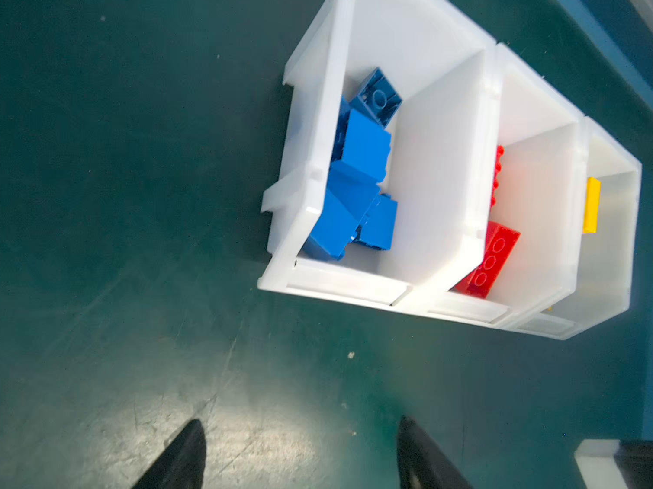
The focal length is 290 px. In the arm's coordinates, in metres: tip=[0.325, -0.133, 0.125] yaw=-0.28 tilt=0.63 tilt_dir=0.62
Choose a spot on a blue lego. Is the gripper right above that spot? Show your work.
Blue lego: pixel (376, 101)
Spot straight below the gripper: (227, 335)
Offset right in the image ≈ 0.111 m
Offset up in the image ≈ 0.164 m
Image right, in the arm's axes = (cos(yaw), sin(yaw)) = (cos(-0.28), sin(-0.28)) = (0.961, -0.276)
Image up, in the arm's axes = (-sin(yaw), cos(yaw)) = (0.276, 0.961)
Move = offset right · image right + offset up · image up = 0.111 · (0.961, -0.276) + 0.164 · (0.276, 0.961) = (0.152, 0.127) m
Goal = tip + move = (0.325, -0.133) + (0.152, 0.127) = (0.477, -0.006) m
Distance to move = √(0.152² + 0.127²) = 0.198 m
Lined up (within 0.02 m)? 0.198 ≥ 0.02, so no
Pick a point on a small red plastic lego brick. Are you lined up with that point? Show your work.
Small red plastic lego brick: pixel (500, 240)
Spot straight below the gripper: (227, 335)
Offset right in the image ≈ 0.230 m
Offset up in the image ≈ 0.064 m
Image right, in the arm's axes = (cos(yaw), sin(yaw)) = (cos(-0.28), sin(-0.28)) = (0.961, -0.276)
Image up, in the arm's axes = (-sin(yaw), cos(yaw)) = (0.276, 0.961)
Move = offset right · image right + offset up · image up = 0.230 · (0.961, -0.276) + 0.064 · (0.276, 0.961) = (0.239, -0.002) m
Goal = tip + move = (0.325, -0.133) + (0.239, -0.002) = (0.564, -0.135) m
Distance to move = √(0.239² + (-0.002)²) = 0.239 m
Lined up (within 0.02 m)? 0.239 ≥ 0.02, so no
